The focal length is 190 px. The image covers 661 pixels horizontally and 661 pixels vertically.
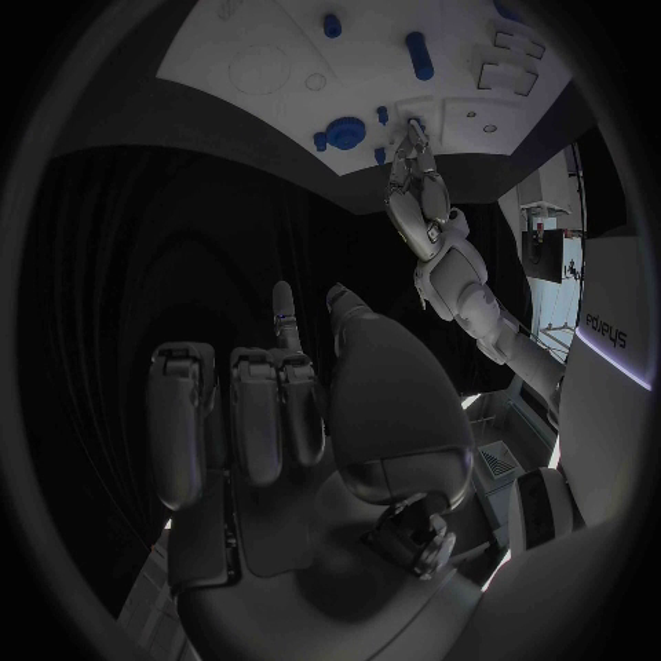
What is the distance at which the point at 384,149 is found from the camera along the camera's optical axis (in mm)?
276

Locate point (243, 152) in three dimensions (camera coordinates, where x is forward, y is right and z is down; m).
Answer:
(0.240, -0.139, -0.240)

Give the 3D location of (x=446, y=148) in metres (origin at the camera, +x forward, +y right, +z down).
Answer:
(0.236, 0.226, -0.271)

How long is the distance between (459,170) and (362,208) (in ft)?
1.400

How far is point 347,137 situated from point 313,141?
0.063m

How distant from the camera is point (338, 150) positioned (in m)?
0.280

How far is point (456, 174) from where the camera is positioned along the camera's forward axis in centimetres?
33.4

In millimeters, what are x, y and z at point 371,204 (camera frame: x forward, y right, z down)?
(644, 178, -389)

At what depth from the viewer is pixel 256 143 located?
22.8 centimetres

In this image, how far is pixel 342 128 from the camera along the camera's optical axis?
0.666ft

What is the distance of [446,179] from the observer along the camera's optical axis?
1.231ft

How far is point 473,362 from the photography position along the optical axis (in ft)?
3.492

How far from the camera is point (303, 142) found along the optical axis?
0.800 ft

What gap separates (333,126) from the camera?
0.202 meters

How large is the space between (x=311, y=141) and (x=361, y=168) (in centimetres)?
15.8
